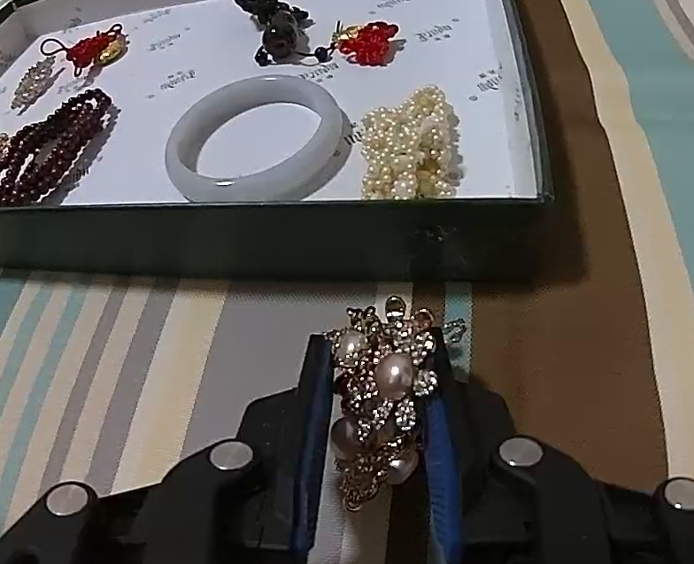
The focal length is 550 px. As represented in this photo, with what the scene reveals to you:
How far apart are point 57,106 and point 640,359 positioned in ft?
0.951

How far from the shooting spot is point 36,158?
222 millimetres

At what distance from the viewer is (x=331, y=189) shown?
18.4cm

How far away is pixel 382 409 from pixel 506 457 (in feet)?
0.119

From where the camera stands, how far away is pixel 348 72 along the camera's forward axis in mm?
224

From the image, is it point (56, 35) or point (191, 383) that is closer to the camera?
point (191, 383)

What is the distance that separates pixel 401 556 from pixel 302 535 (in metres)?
0.057

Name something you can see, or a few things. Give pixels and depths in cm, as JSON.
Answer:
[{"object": "brooch", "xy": [385, 391], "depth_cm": 10.8}]

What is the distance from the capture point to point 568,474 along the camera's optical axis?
0.234 ft

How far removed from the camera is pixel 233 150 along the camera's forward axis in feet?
0.672

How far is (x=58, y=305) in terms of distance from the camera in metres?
0.173

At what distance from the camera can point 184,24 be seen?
280 mm

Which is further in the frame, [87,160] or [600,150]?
[87,160]

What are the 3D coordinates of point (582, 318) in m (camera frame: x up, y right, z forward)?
(-0.011, 0.064, 0.140)

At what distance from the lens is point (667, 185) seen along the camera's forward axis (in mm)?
160

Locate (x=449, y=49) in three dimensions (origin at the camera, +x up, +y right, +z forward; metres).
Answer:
(0.104, 0.046, 0.225)

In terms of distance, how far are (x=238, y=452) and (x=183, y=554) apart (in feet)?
0.073

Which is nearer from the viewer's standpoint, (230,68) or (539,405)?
(539,405)
